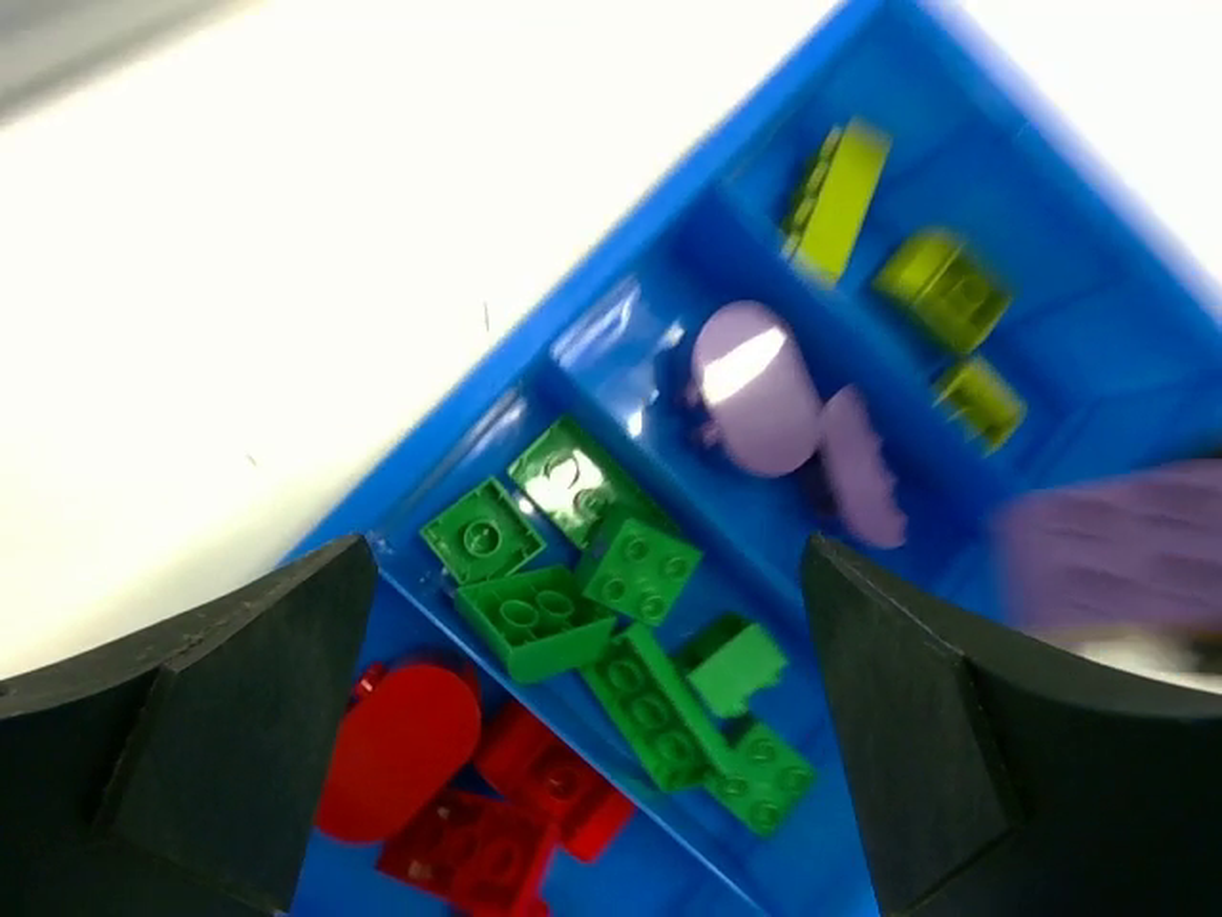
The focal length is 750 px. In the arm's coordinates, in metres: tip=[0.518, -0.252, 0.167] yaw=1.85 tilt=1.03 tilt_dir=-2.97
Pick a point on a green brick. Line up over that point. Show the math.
Green brick: at (482, 535)
Spot straight below the gripper: (541, 562)
Offset right in the picture ~ -0.021 m
Offset up in the picture ~ 0.009 m
Picture right, in the arm's axes = (cos(yaw), sin(yaw)) = (cos(1.85), sin(1.85)) = (-0.276, 0.961)
Picture up, in the arm's axes = (-sin(yaw), cos(yaw)) = (-0.961, -0.276)
Move = offset right * picture right + offset up * picture up = -0.021 * (-0.276, 0.961) + 0.009 * (-0.961, -0.276) = (-0.003, -0.023) m
New position = tip + move = (0.518, -0.252) + (-0.003, -0.023) = (0.515, -0.275) m
Length of the move = sqrt((-0.003)**2 + (-0.023)**2) = 0.023 m
Already lined up (within 0.02 m)? 0.023 >= 0.02, so no
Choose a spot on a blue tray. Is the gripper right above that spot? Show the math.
Blue tray: at (1104, 342)
Spot straight below the gripper: (541, 562)
Offset right in the picture ~ 0.219 m
Offset up in the picture ~ 0.083 m
Picture right, in the arm's axes = (cos(yaw), sin(yaw)) = (cos(1.85), sin(1.85)) = (-0.276, 0.961)
Picture up, in the arm's axes = (-sin(yaw), cos(yaw)) = (-0.961, -0.276)
Move = offset right * picture right + offset up * picture up = 0.219 * (-0.276, 0.961) + 0.083 * (-0.961, -0.276) = (-0.140, 0.188) m
New position = tip + move = (0.518, -0.252) + (-0.140, 0.188) = (0.378, -0.064) m
Length of the move = sqrt((-0.140)**2 + 0.188**2) = 0.234 m
Lined up (within 0.02 m)? 0.234 >= 0.02, so no
